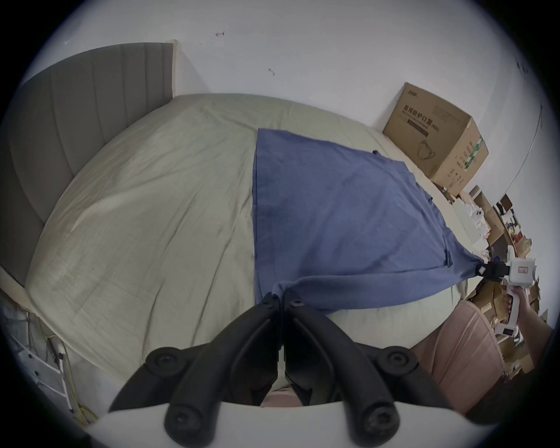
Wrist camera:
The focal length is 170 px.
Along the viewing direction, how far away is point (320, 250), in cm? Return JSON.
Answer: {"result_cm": 22.8}
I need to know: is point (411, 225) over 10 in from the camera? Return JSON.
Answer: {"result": true}
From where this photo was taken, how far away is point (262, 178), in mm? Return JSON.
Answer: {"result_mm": 292}
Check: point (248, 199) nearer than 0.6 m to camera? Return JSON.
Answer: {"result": true}
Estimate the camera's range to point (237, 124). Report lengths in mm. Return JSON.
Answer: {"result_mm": 433}
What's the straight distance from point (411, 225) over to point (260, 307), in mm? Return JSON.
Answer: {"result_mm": 424}
